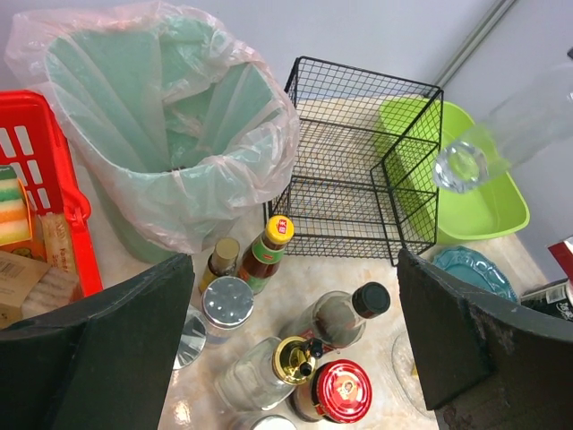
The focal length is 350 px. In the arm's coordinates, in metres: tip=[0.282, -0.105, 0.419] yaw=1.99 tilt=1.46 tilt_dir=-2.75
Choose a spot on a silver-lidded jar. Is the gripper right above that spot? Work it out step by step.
Silver-lidded jar: at (227, 300)
Where the gripper would land: (209, 385)
Offset right in the image ≈ -0.002 m
Offset up in the image ≈ 0.069 m
Image right, in the arm's axes = (cos(yaw), sin(yaw)) = (cos(1.99), sin(1.99)) = (-0.407, 0.913)
Image up, in the arm's axes = (-sin(yaw), cos(yaw)) = (-0.913, -0.407)
Move = offset right × image right + offset up × image up = -0.002 × (-0.407, 0.913) + 0.069 × (-0.913, -0.407) = (-0.062, -0.030) m
Goal = tip + move = (0.282, -0.105) + (-0.062, -0.030) = (0.220, -0.135) m
Length of the move = √((-0.062)² + (-0.030)²) = 0.069 m
Lined up (within 0.02 m)? 0.069 ≥ 0.02, so no
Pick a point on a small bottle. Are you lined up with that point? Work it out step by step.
Small bottle: at (263, 254)
Where the gripper would land: (209, 385)
Offset right in the image ≈ 0.035 m
Offset up in the image ≈ 0.133 m
Image right, in the arm's axes = (cos(yaw), sin(yaw)) = (cos(1.99), sin(1.99)) = (-0.407, 0.913)
Image up, in the arm's axes = (-sin(yaw), cos(yaw)) = (-0.913, -0.407)
Move = offset right × image right + offset up × image up = 0.035 × (-0.407, 0.913) + 0.133 × (-0.913, -0.407) = (-0.136, -0.022) m
Goal = tip + move = (0.282, -0.105) + (-0.136, -0.022) = (0.146, -0.127) m
Length of the move = √((-0.136)² + (-0.022)²) = 0.138 m
Lined up (within 0.02 m)? 0.138 ≥ 0.02, so no
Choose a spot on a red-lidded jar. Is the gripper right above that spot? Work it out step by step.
Red-lidded jar: at (337, 396)
Where the gripper would land: (209, 385)
Offset right in the image ≈ 0.130 m
Offset up in the image ≈ -0.021 m
Image right, in the arm's axes = (cos(yaw), sin(yaw)) = (cos(1.99), sin(1.99)) = (-0.407, 0.913)
Image up, in the arm's axes = (-sin(yaw), cos(yaw)) = (-0.913, -0.407)
Move = offset right × image right + offset up × image up = 0.130 × (-0.407, 0.913) + (-0.021) × (-0.913, -0.407) = (-0.034, 0.127) m
Goal = tip + move = (0.282, -0.105) + (-0.034, 0.127) = (0.248, 0.022) m
Length of the move = √((-0.034)² + 0.127²) = 0.131 m
Lined up (within 0.02 m)? 0.131 ≥ 0.02, so no
